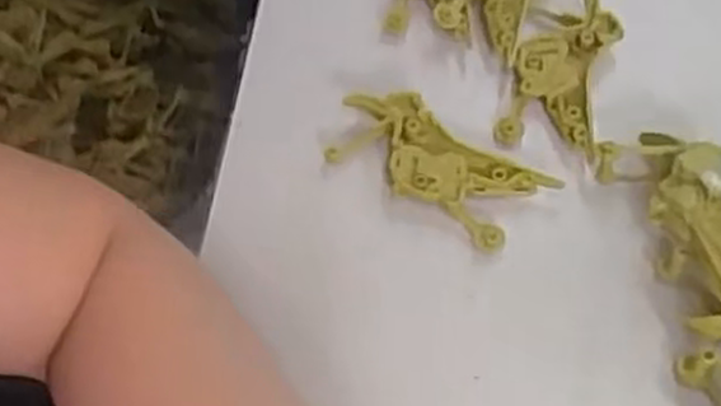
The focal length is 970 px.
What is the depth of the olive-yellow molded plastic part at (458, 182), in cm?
46.1
